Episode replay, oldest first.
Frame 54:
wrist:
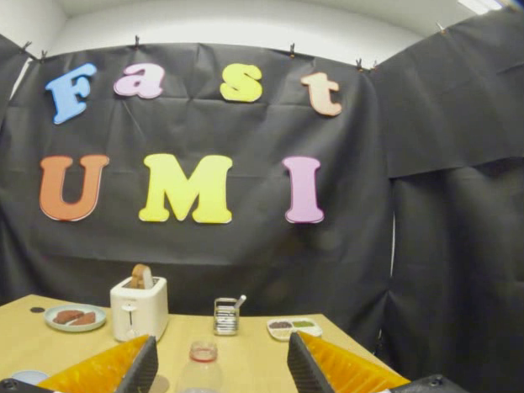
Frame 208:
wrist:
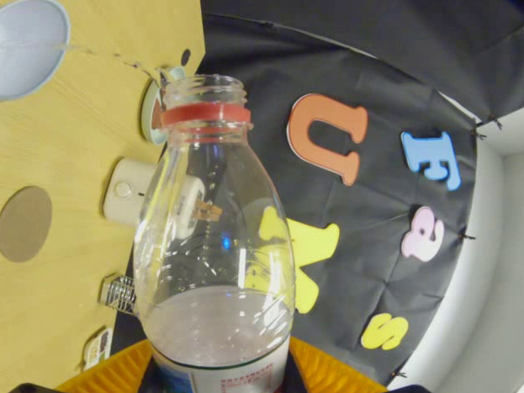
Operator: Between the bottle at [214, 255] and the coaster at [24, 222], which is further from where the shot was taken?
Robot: The coaster is further.
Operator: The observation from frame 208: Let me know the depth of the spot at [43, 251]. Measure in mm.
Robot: The spot at [43, 251] sits about 278 millimeters away.
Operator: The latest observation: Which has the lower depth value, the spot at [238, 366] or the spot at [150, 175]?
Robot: The spot at [238, 366], by the look of it.
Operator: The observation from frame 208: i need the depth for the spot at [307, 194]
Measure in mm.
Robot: I'd say 906 millimeters.
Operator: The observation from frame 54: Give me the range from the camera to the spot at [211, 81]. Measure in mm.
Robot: Roughly 1151 millimeters.
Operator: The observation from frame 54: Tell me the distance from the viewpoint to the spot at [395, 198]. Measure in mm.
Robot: The camera is 1119 millimeters from the spot at [395, 198].
